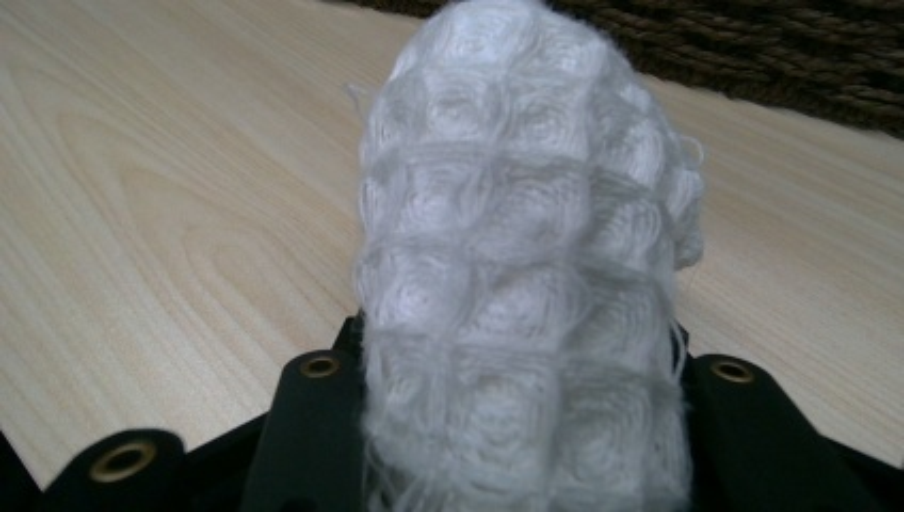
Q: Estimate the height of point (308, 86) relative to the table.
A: 0.000 metres
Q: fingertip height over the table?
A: 0.023 metres
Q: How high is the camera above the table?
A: 0.127 metres
